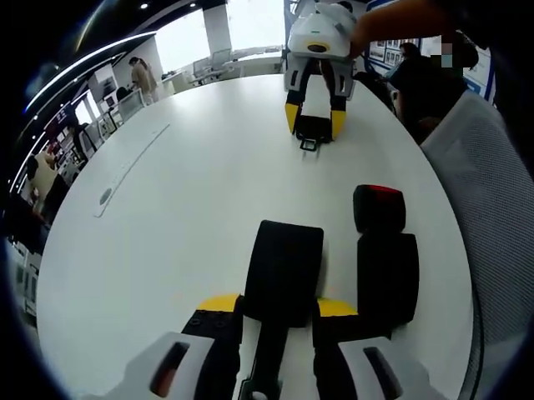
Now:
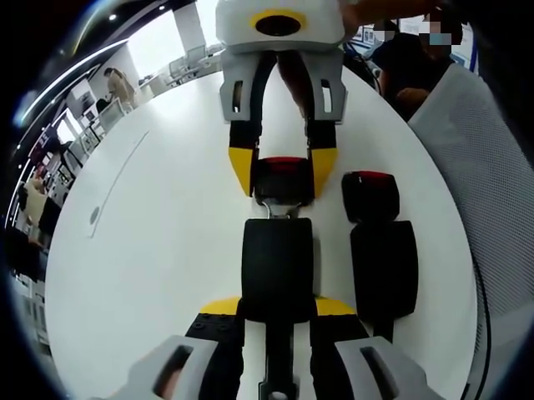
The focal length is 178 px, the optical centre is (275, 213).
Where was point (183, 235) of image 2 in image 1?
[194, 227]
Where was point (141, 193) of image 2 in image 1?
[155, 183]
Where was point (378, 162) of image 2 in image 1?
[388, 178]
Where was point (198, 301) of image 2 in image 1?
[200, 292]
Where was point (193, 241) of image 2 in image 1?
[203, 233]
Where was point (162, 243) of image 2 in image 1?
[171, 232]
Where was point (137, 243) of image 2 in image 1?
[144, 230]
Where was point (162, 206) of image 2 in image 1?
[175, 197]
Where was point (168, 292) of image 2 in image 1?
[171, 281]
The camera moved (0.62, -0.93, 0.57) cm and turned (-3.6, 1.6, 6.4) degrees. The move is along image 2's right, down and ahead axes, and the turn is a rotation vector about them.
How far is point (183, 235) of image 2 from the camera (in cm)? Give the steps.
In image 1: (194, 227)
Lens distortion: too large to triangulate
Estimated depth ~ 16.8 cm
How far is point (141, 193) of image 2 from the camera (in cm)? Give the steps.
In image 1: (155, 183)
Lens distortion: too large to triangulate
Estimated depth ~ 20.9 cm
